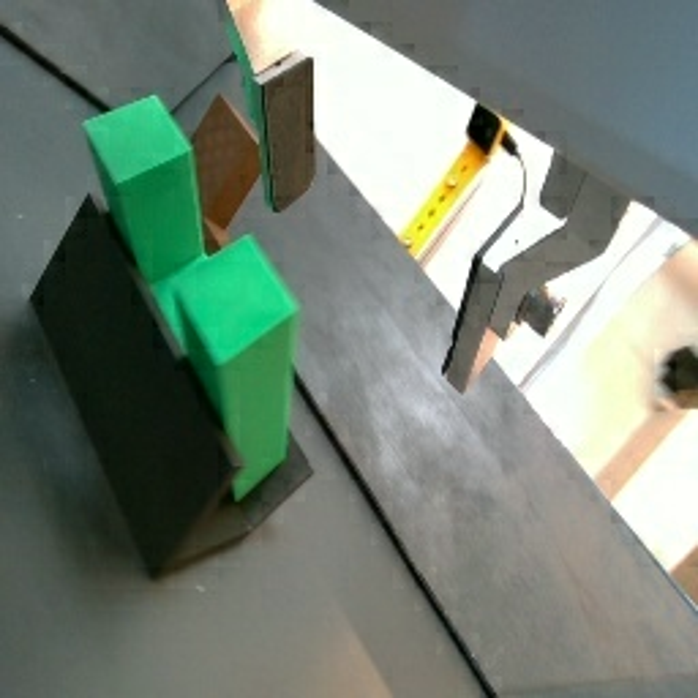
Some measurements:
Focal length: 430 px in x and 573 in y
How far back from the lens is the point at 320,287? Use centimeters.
45.6 cm
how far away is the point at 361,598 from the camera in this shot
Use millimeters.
264 mm
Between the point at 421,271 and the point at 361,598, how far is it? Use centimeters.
31.1 cm
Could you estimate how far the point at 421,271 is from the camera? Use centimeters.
50.0 cm
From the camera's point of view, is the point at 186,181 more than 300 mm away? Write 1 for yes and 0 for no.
0
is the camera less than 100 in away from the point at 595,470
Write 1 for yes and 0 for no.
1
